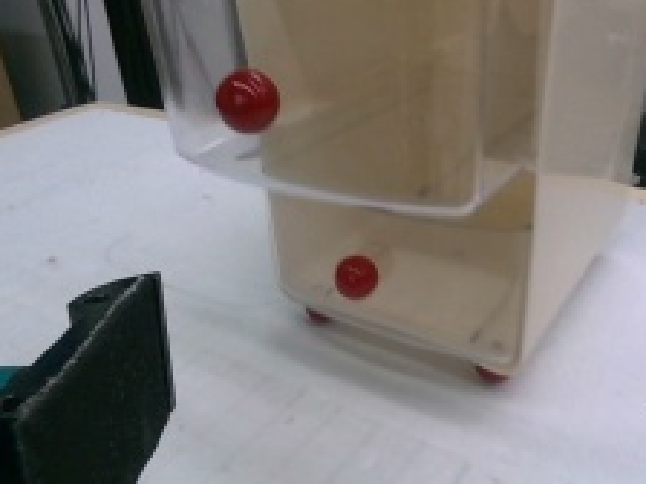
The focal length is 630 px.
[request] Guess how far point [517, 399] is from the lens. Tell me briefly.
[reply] It's 23.7 cm away.
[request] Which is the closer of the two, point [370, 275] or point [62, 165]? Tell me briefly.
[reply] The closer one is point [370, 275].
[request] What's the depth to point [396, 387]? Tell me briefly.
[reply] Roughly 25.1 cm from the viewpoint.
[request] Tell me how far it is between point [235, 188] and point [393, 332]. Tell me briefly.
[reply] approx 24.1 cm
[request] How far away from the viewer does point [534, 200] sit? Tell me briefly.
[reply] Around 20.5 cm.
